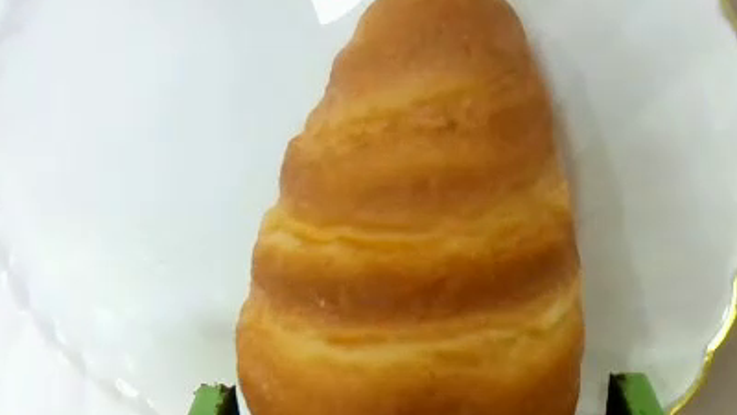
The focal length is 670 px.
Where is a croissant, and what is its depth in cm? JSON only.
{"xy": [409, 334], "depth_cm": 10.5}
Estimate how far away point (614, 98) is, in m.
0.12
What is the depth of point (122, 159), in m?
0.14
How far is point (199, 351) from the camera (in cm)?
15.4
